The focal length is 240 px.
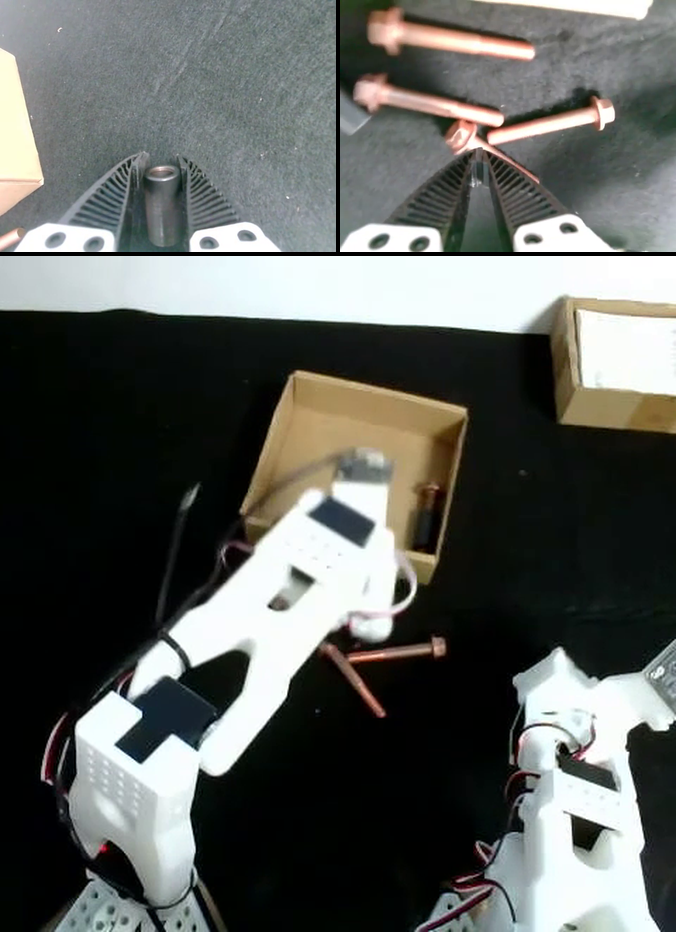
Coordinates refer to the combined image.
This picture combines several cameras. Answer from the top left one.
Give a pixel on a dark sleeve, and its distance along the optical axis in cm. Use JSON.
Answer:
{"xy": [161, 201], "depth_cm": 11.6}

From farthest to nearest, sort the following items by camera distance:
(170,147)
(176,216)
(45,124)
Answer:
(45,124)
(170,147)
(176,216)

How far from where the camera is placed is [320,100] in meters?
0.122

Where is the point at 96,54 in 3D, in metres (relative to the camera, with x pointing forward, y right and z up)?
(0.205, -0.059, 0.058)

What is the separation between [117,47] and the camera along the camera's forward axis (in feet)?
0.645

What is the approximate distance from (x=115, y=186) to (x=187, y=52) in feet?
0.347

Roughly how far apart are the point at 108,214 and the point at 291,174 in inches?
3.57

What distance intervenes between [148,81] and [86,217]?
0.365 feet

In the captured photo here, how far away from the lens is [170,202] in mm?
117

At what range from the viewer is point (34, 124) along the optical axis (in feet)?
0.719

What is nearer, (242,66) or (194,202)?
(194,202)

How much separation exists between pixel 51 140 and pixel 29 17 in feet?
0.512

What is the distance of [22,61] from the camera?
0.252 meters

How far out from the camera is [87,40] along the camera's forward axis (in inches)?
8.46

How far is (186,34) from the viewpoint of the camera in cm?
17.0

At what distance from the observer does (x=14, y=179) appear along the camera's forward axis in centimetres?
17.2

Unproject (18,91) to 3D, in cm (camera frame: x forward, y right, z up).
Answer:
(22.5, -13.8, 2.9)

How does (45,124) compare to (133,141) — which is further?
(45,124)
